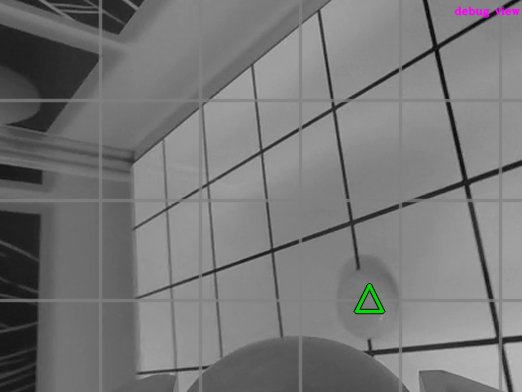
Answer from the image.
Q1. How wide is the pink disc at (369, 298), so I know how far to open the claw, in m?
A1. The pink disc at (369, 298) has a width of 0.046 meters.

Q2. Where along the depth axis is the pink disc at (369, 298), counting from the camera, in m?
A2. From where the picture was taken, the pink disc at (369, 298) is about 0.342 meters away.

